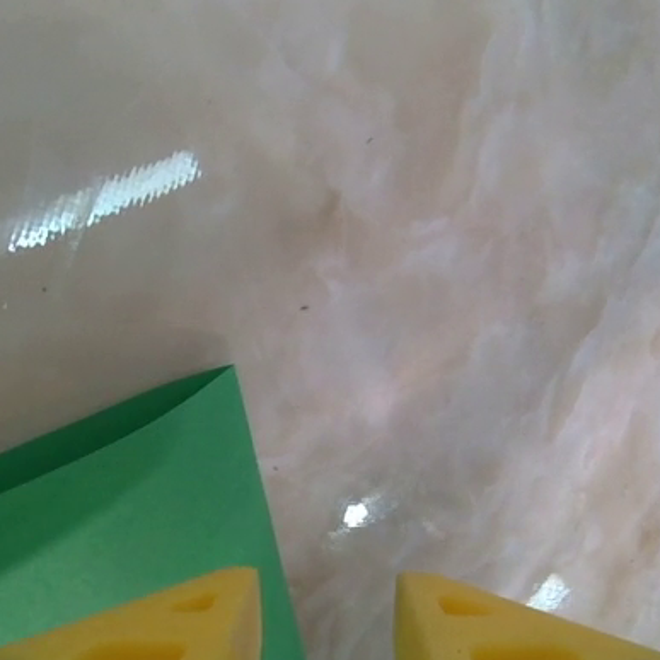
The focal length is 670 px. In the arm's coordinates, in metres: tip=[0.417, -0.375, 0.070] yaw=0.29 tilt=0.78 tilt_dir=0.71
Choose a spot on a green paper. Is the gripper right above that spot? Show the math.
Green paper: pixel (135, 500)
Where the gripper would land: (161, 504)
Gap right in the picture ≈ -0.005 m
Gap up in the picture ≈ 0.003 m
Picture right, in the arm's axes = (cos(yaw), sin(yaw)) = (cos(0.29), sin(0.29)) = (0.958, 0.286)
Picture up, in the arm's axes = (-sin(yaw), cos(yaw)) = (-0.286, 0.958)
Move = gap right × picture right + gap up × picture up = -0.005 × (0.958, 0.286) + 0.003 × (-0.286, 0.958) = (-0.006, 0.001) m
Target = tip + move = (0.417, -0.375) + (-0.006, 0.001) = (0.411, -0.374) m
Length of the move = √((-0.006)² + 0.001²) = 0.006 m
Lined up (within 0.02 m)? 0.006 < 0.02, so yes
